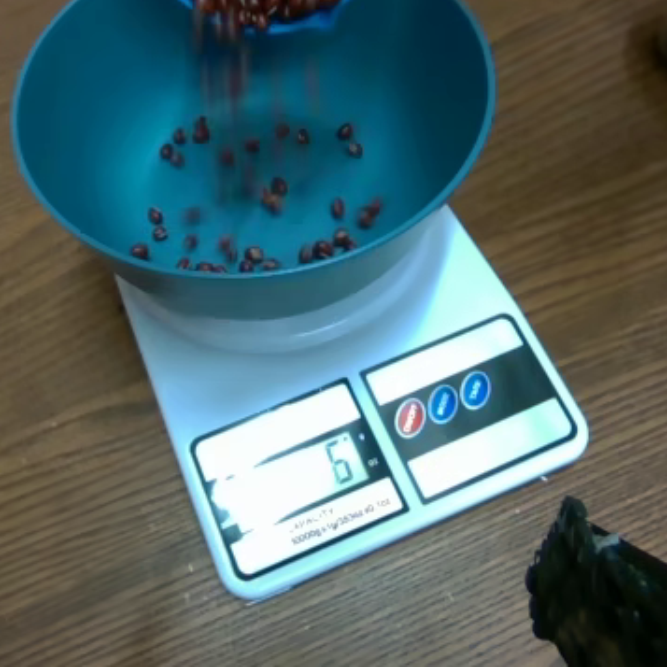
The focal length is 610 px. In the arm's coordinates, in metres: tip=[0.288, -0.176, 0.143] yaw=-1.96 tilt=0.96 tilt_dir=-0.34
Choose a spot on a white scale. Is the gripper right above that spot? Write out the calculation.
White scale: pixel (365, 413)
Spot straight below the gripper: (288, 613)
Offset right in the image ~ 0.032 m
Offset up in the image ~ 0.070 m
Image right, in the arm's axes = (cos(yaw), sin(yaw)) = (cos(-1.96), sin(-1.96)) = (-0.379, -0.925)
Image up, in the arm's axes = (-sin(yaw), cos(yaw)) = (0.925, -0.379)
Move = offset right * image right + offset up * image up = 0.032 * (-0.379, -0.925) + 0.070 * (0.925, -0.379) = (0.053, -0.056) m
Goal = tip + move = (0.288, -0.176) + (0.053, -0.056) = (0.341, -0.232) m
Length of the move = sqrt(0.053**2 + (-0.056)**2) = 0.077 m
Lined up (within 0.02 m)? 0.077 >= 0.02, so no
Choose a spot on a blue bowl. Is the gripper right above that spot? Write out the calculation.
Blue bowl: pixel (107, 90)
Spot straight below the gripper: (288, 613)
Offset right in the image ~ -0.071 m
Offset up in the image ~ 0.198 m
Image right, in the arm's axes = (cos(yaw), sin(yaw)) = (cos(-1.96), sin(-1.96)) = (-0.379, -0.925)
Image up, in the arm's axes = (-sin(yaw), cos(yaw)) = (0.925, -0.379)
Move = offset right * image right + offset up * image up = -0.071 * (-0.379, -0.925) + 0.198 * (0.925, -0.379) = (0.210, -0.009) m
Goal = tip + move = (0.288, -0.176) + (0.210, -0.009) = (0.498, -0.185) m
Length of the move = sqrt(0.210**2 + (-0.009)**2) = 0.210 m
Lined up (within 0.02 m)? 0.210 >= 0.02, so no
